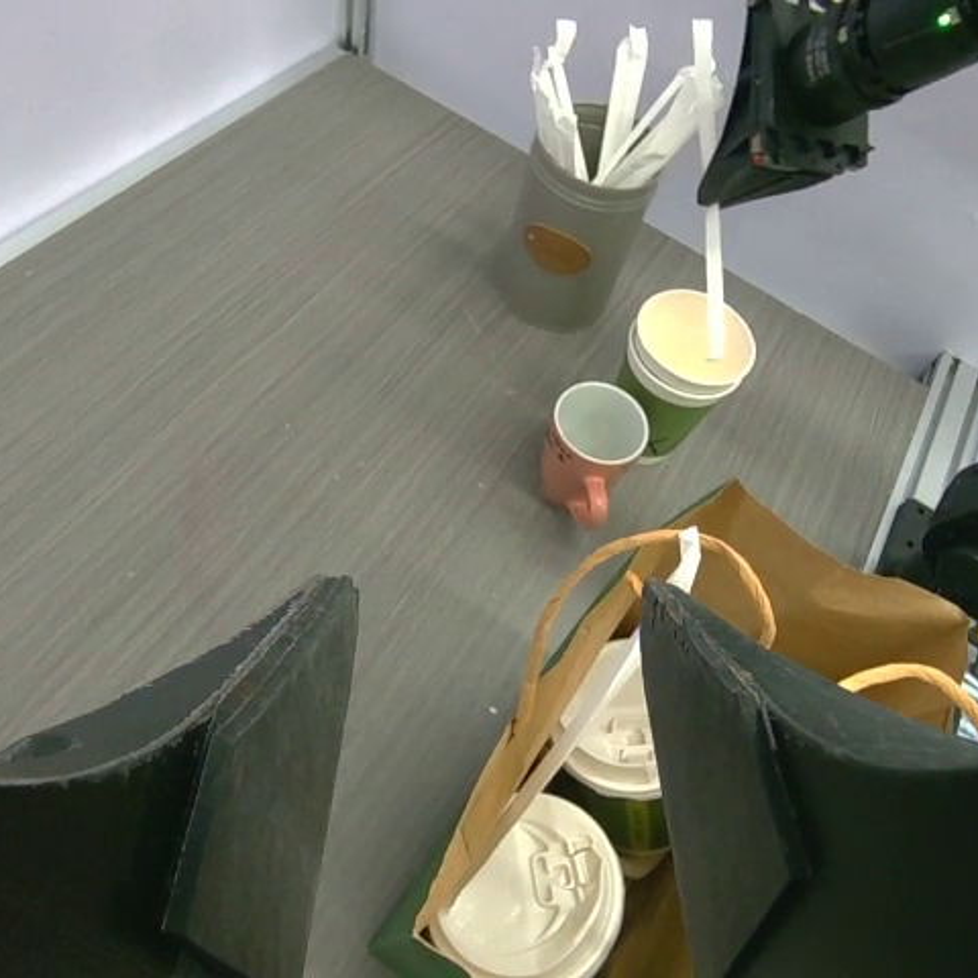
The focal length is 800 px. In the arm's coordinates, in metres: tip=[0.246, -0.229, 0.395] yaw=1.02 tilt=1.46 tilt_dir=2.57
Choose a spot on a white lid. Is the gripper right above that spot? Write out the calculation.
White lid: pixel (540, 915)
Where the gripper would land: (383, 876)
Offset right in the picture ≈ 0.063 m
Offset up in the picture ≈ -0.032 m
Picture right, in the arm's axes = (cos(yaw), sin(yaw)) = (cos(1.02), sin(1.02)) = (0.523, 0.852)
Picture up, in the arm's axes = (-sin(yaw), cos(yaw)) = (-0.852, 0.523)
Move = offset right · picture right + offset up · picture up = 0.063 · (0.523, 0.852) + (-0.032) · (-0.852, 0.523) = (0.060, 0.037) m
Target = tip + move = (0.246, -0.229) + (0.060, 0.037) = (0.306, -0.192) m
Distance to move = √(0.060² + 0.037²) = 0.070 m
Lined up (within 0.02 m)? 0.070 ≥ 0.02, so no
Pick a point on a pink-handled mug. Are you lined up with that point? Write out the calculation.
Pink-handled mug: pixel (595, 443)
Where the gripper would land: (383, 876)
Offset right in the picture ≈ 0.123 m
Offset up in the picture ≈ 0.274 m
Picture right, in the arm's axes = (cos(yaw), sin(yaw)) = (cos(1.02), sin(1.02)) = (0.523, 0.852)
Picture up, in the arm's axes = (-sin(yaw), cos(yaw)) = (-0.852, 0.523)
Move = offset right · picture right + offset up · picture up = 0.123 · (0.523, 0.852) + 0.274 · (-0.852, 0.523) = (-0.169, 0.248) m
Target = tip + move = (0.246, -0.229) + (-0.169, 0.248) = (0.077, 0.019) m
Distance to move = √((-0.169)² + 0.248²) = 0.300 m
Lined up (within 0.02 m)? 0.300 ≥ 0.02, so no
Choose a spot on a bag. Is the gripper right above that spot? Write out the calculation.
Bag: pixel (844, 622)
Where the gripper would land: (383, 876)
Offset right in the picture ≈ 0.173 m
Offset up in the picture ≈ 0.070 m
Picture right, in the arm's axes = (cos(yaw), sin(yaw)) = (cos(1.02), sin(1.02)) = (0.523, 0.852)
Picture up, in the arm's axes = (-sin(yaw), cos(yaw)) = (-0.852, 0.523)
Move = offset right · picture right + offset up · picture up = 0.173 · (0.523, 0.852) + 0.070 · (-0.852, 0.523) = (0.031, 0.184) m
Target = tip + move = (0.246, -0.229) + (0.031, 0.184) = (0.277, -0.045) m
Distance to move = √(0.031² + 0.184²) = 0.187 m
Lined up (within 0.02 m)? 0.187 ≥ 0.02, so no
